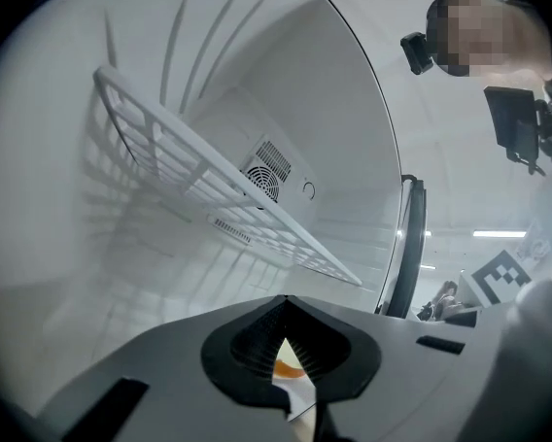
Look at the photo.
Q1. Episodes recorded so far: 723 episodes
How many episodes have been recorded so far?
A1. 723 episodes.

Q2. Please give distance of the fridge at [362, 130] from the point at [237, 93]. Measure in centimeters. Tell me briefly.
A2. Approximately 23.8 cm.

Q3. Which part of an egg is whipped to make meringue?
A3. The egg white.

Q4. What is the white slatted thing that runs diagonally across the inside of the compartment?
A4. It is a white wire-style shelf or rack.

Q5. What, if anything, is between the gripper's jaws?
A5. Something orange and white shows between the jaws, but it isn't clear whether they are gripping it.

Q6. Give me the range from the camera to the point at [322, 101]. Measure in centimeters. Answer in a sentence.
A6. It's 19.9 cm away.

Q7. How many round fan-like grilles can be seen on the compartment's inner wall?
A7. One.

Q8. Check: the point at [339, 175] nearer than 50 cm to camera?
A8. yep

